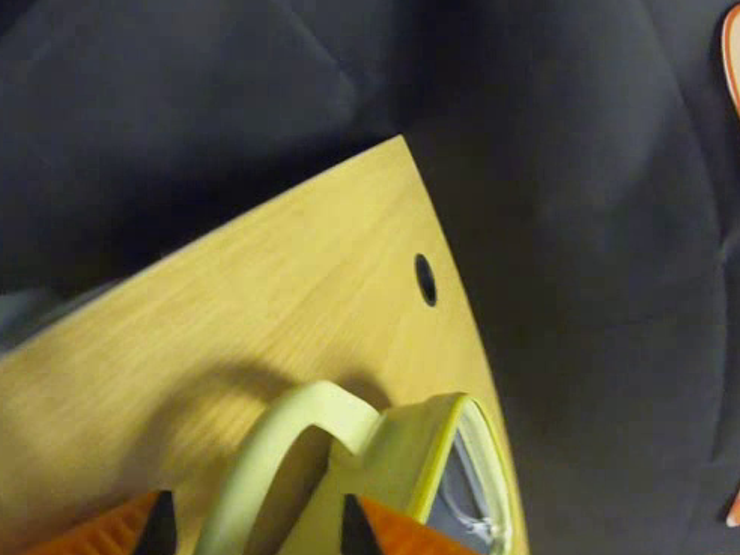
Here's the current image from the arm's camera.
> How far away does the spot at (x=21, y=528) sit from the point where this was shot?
It's 8.6cm away.
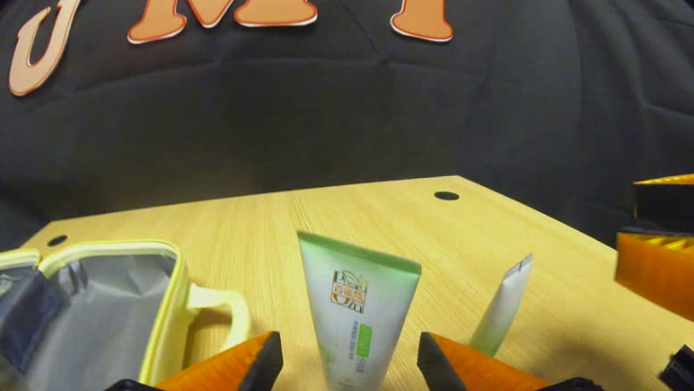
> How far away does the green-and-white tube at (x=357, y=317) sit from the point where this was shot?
It's 11.1cm away.
